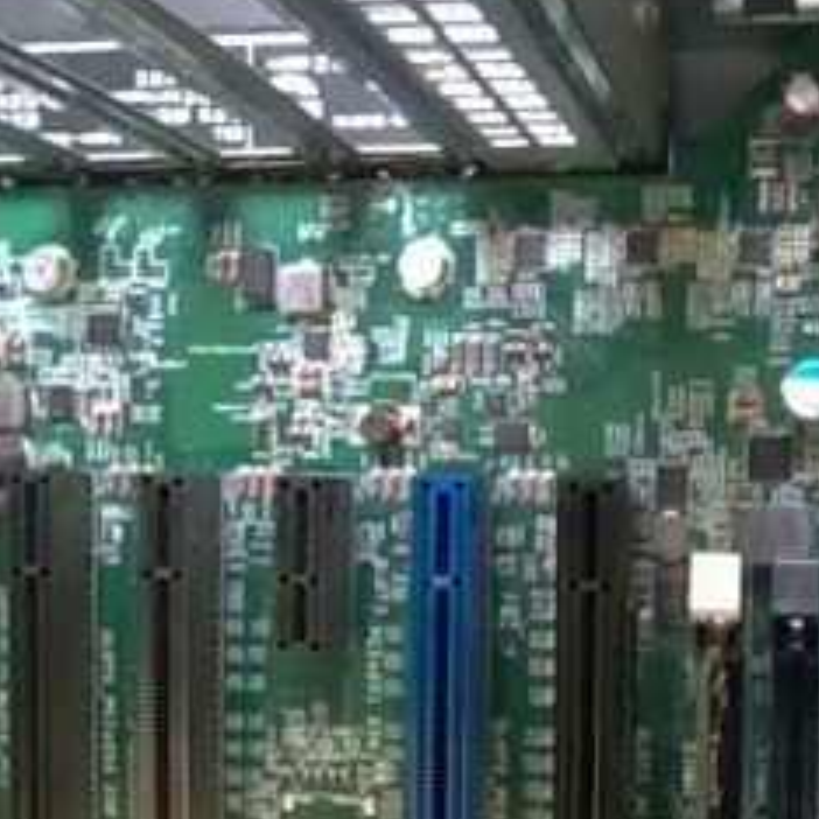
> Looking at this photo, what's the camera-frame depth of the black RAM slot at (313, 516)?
7.6 inches
